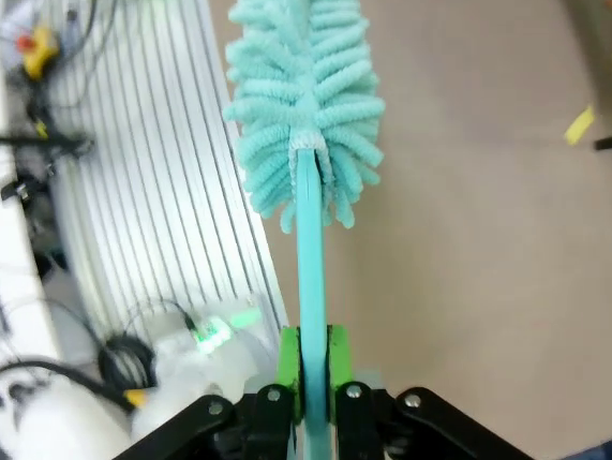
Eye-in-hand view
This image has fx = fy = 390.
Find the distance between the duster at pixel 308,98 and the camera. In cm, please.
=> ~13.7 cm
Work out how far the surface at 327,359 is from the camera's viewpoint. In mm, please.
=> ~124 mm
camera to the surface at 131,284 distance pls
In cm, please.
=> ~72.2 cm
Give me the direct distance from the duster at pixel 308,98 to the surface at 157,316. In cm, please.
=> ~67.9 cm
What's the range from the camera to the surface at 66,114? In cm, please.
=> ~68.8 cm
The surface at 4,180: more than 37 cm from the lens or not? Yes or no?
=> yes
